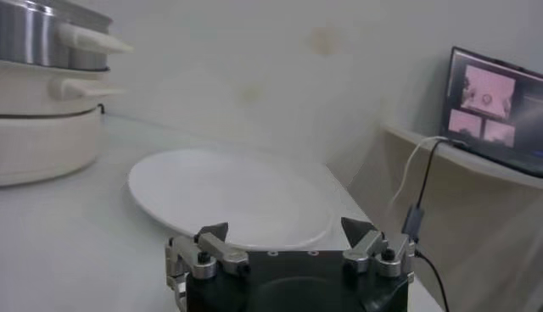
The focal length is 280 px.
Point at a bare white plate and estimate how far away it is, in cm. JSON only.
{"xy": [198, 187], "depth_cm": 46.4}
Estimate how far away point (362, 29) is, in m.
0.735
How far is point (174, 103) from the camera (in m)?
0.736
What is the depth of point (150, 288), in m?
0.253
